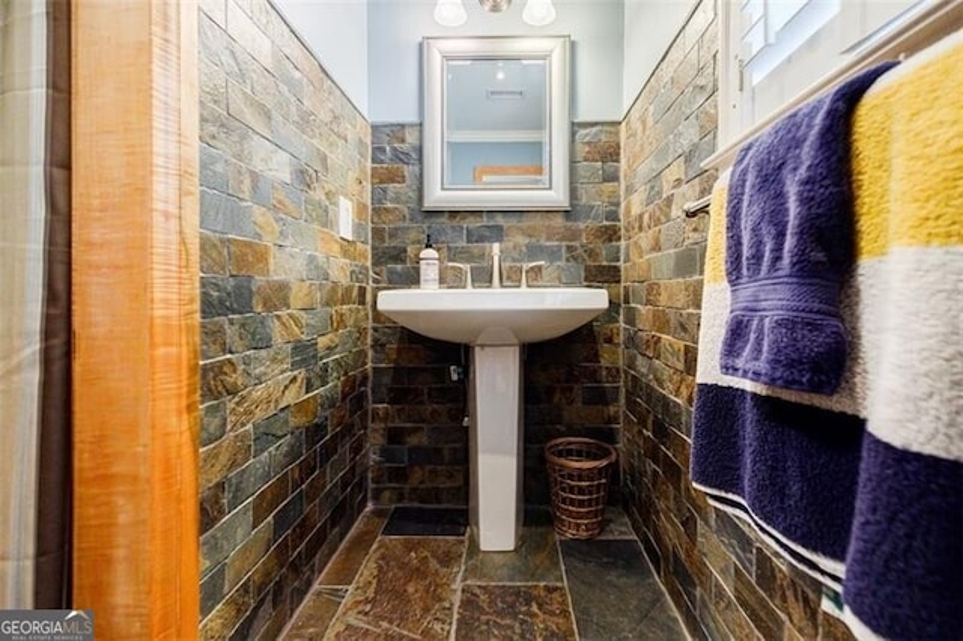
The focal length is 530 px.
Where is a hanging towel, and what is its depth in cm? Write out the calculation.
Pixel: (772, 438)
Edges: (715, 185), (835, 589)
Apparent span = sqrt((835 - 715)^2 + (589 - 185)^2) = 421 px
True span ≈ 60.7 cm
Distance from the camera = focal length * true span / apparent span = 530 * 60.7 / 421 = 76.4 cm
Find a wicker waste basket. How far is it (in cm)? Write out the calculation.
Pixel: (578, 485)
Edges: (578, 438), (578, 537)
Apparent span = 537 - 438 = 99 px
True span ≈ 32.6 cm
Distance from the camera = focal length * true span / apparent span = 530 * 32.6 / 99 = 174.5 cm
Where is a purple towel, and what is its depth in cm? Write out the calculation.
Pixel: (792, 246)
Edges: (774, 384), (813, 101)
Apparent span = sqrt((813 - 774)^2 + (384 - 101)^2) = 286 px
True span ≈ 38.3 cm
Distance from the camera = focal length * true span / apparent span = 530 * 38.3 / 286 = 71.0 cm
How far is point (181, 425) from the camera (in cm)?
96.8
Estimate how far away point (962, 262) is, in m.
0.569
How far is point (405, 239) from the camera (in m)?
1.969
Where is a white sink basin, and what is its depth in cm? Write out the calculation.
Pixel: (492, 312)
Edges: (381, 312), (607, 309)
Apparent span = sqrt((607 - 381)^2 + (312 - 309)^2) = 226 px
True span ≈ 59.9 cm
Distance from the camera = focal length * true span / apparent span = 530 * 59.9 / 226 = 140.5 cm
